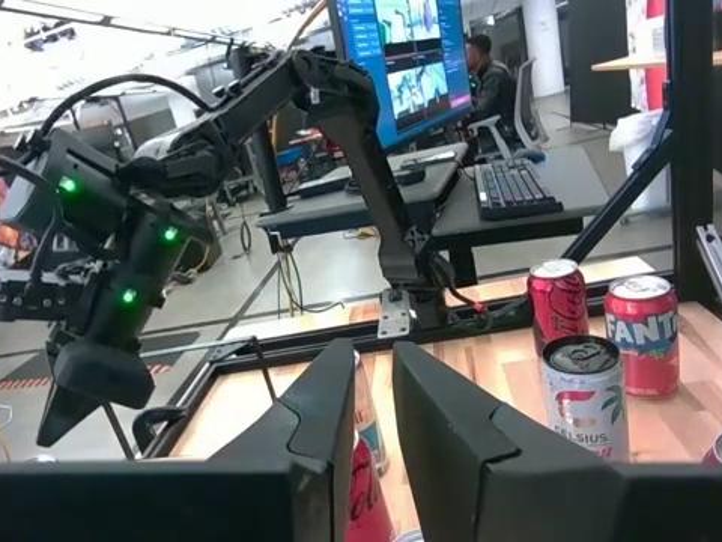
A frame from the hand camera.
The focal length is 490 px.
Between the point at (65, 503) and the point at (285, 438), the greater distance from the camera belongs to the point at (285, 438).
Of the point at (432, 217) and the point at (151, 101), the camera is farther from the point at (151, 101).
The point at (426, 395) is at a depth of eight centimetres.
